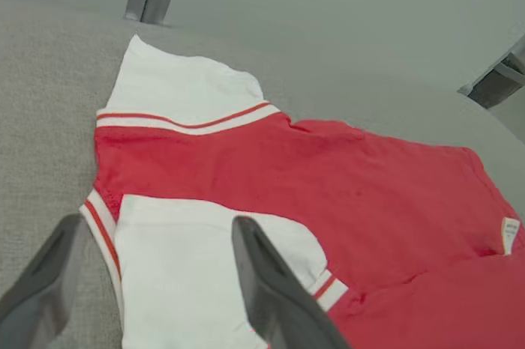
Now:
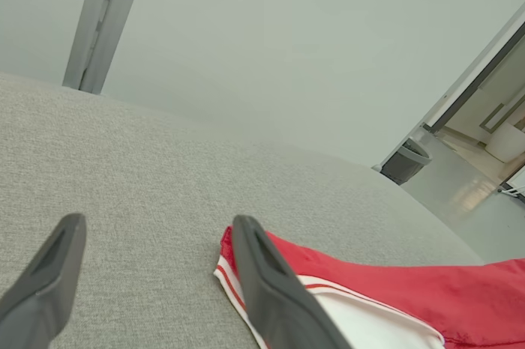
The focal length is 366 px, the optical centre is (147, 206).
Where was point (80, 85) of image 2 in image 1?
[143, 9]
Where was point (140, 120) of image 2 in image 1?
[216, 57]
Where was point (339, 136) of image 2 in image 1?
[427, 53]
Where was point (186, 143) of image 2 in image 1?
[264, 80]
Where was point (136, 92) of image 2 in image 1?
[201, 14]
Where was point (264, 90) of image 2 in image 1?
[345, 3]
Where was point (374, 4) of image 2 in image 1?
out of view
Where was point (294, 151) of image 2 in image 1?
[377, 80]
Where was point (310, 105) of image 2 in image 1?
[397, 19]
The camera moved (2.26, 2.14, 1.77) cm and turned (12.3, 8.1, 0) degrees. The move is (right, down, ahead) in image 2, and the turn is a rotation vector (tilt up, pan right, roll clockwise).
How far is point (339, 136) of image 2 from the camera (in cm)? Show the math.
Same point in image 1: (427, 53)
Lens distortion: too large to triangulate
Depth ≈ 100.0 cm
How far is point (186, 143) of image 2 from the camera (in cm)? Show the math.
Same point in image 1: (264, 80)
Lens distortion: small
With the camera's turn undone = (264, 80) rotated by (-12.3, -8.1, 0) degrees = (205, 166)
Disparity in y = 166 − 143 = 23 px
Pixels from centre = 166 − 206 = -40 px
Depth = (focal length × move down − pixels from centre × move ahead) ÷ disparity = (366 × 2.14 − (-40) × 1.77) ÷ 23 = (783.24 − (-70.8)) ÷ 23 = 854.04 ÷ 23 = 37.1 cm
